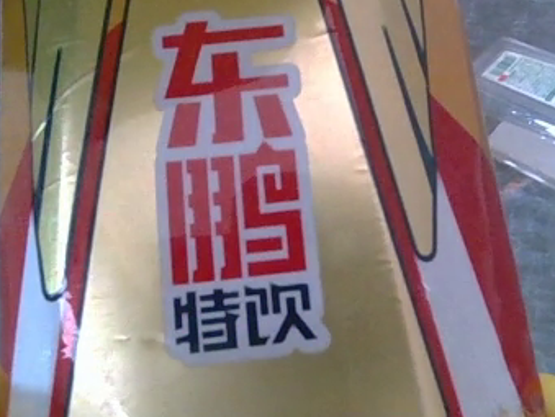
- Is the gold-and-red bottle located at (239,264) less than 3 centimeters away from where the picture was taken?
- No
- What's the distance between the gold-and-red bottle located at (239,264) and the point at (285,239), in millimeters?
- Around 5 millimeters
